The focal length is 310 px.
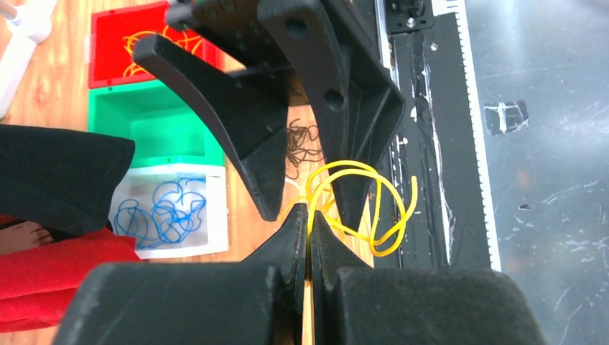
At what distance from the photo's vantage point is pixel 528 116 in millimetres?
434

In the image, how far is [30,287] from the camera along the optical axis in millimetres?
250

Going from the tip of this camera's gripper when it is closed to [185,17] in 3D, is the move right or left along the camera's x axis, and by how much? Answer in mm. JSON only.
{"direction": "left", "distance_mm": 54}

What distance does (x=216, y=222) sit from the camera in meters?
0.431

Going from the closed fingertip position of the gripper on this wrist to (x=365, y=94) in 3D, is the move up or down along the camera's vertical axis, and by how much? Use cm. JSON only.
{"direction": "up", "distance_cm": 6.0}

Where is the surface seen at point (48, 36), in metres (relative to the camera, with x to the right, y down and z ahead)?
(-0.473, -0.252, 0.555)

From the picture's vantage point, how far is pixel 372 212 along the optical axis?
453 mm

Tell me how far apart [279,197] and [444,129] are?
335 millimetres

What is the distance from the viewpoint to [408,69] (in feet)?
1.530

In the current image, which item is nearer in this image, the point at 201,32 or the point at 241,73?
the point at 201,32

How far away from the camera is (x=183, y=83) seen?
0.151 m

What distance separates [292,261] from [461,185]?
1.352 feet

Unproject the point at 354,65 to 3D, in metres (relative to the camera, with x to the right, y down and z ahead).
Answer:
(0.020, -0.049, 0.137)

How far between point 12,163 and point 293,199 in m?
0.308

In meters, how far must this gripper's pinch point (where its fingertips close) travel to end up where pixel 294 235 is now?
0.045

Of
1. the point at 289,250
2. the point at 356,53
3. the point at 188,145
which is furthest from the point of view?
the point at 188,145

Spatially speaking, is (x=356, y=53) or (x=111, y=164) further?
(x=111, y=164)

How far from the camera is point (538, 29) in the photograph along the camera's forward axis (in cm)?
45.0

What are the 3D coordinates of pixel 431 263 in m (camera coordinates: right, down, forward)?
(0.168, 0.121, 0.427)

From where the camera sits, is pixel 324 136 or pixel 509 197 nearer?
pixel 324 136

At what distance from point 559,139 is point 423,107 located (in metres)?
0.189

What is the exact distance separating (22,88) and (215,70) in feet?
2.003

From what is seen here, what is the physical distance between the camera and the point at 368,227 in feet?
1.450

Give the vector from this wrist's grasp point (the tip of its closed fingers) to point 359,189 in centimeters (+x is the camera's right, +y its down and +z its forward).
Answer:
(2.6, -1.1, 1.1)

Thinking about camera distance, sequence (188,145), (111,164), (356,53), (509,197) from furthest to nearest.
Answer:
(188,145) > (509,197) > (111,164) > (356,53)

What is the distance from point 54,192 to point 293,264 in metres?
0.286

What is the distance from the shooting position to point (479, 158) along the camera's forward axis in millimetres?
435
